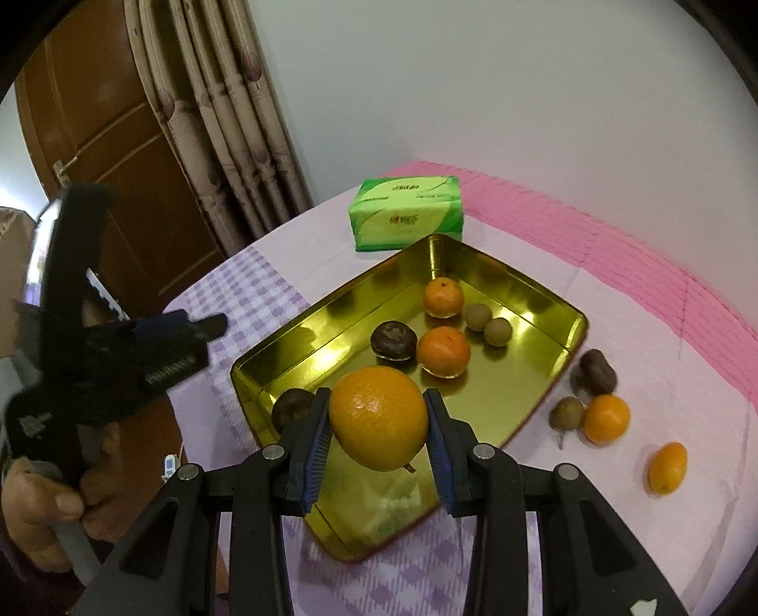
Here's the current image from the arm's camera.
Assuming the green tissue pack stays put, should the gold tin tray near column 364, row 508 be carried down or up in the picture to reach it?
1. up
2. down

1

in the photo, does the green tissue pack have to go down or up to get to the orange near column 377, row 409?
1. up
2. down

2

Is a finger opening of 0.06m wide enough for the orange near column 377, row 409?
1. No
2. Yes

2

